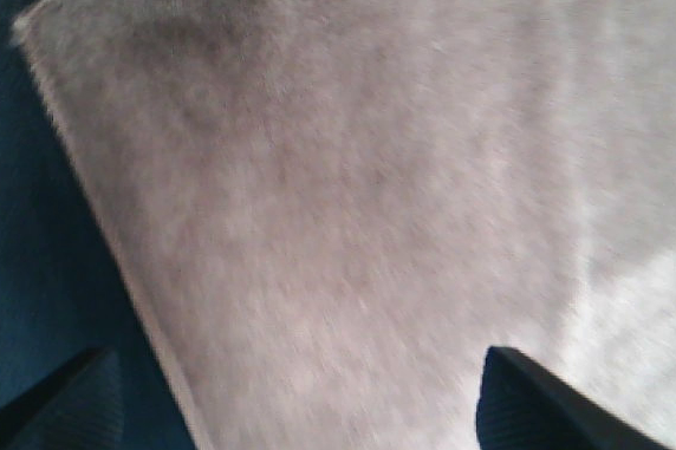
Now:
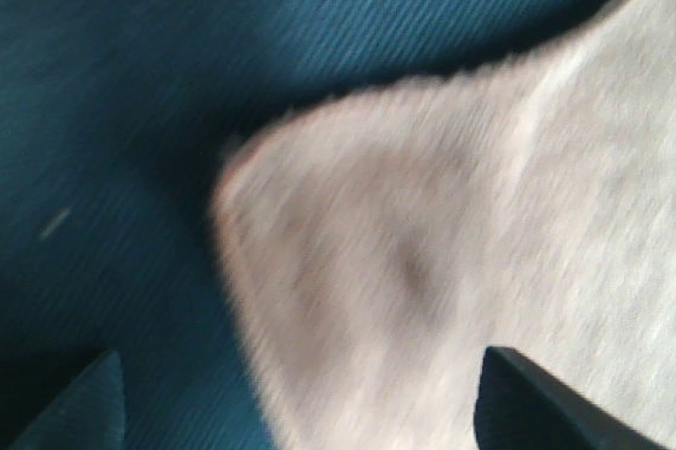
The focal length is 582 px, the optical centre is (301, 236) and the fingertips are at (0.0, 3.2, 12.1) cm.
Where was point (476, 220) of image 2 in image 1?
[255, 86]
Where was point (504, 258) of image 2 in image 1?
[285, 119]
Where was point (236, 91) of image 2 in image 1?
out of view
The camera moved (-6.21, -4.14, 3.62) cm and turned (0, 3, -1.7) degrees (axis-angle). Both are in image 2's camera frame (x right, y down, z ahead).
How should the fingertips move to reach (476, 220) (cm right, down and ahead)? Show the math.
Same point in image 1: (255, 86)
Lens distortion: small
Corrected for the turn = (255, 86) rotated by (0, -3, 1.7) degrees = (229, 83)
Shift in x = 229 - 476 = -247 px
Pixels from centre = 229 - 301 = -72 px
Depth = (focal length * move right - pixels from centre * move ahead) / shift = (582 * (-6.21) - (-72) * 3.62) / (-247) = (-3614.22 - (-260.64)) / (-247) = -3353.58 / (-247) = 13.6 cm
Right of the camera = (x - centre x) * depth / focal length = (476 - 301) * 13.6 / 582 = 4.1 cm
Down from the camera = (y - centre y) * depth / focal length = (220 - 236) * 13.6 / 582 = -0.4 cm
Offset = (right, down, depth) - fingertips = (4.1, -0.4, 13.6) - (0.0, 3.2, 12.1) = (4.1, -3.6, 1.5) cm
Between the fingers? no
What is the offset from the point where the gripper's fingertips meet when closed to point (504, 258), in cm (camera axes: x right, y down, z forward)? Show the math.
Same point in image 1: (285, 119)
Lens distortion: small
Corrected for the turn = (285, 119) rotated by (0, -3, 1.7) degrees = (258, 118)
Shift in x = 258 - 504 = -246 px
Pixels from centre = 258 - 301 = -43 px
Depth = (focal length * move right - pixels from centre * move ahead) / shift = (582 * (-6.21) - (-43) * 3.62) / (-246) = (-3614.22 - (-155.66)) / (-246) = -3458.56 / (-246) = 14.1 cm
Right of the camera = (x - centre x) * depth / focal length = (504 - 301) * 14.1 / 582 = 4.9 cm
Down from the camera = (y - centre y) * depth / focal length = (258 - 236) * 14.1 / 582 = 0.5 cm
Offset = (right, down, depth) - fingertips = (4.9, 0.5, 14.1) - (0.0, 3.2, 12.1) = (4.9, -2.7, 2.0) cm
Between the fingers? no
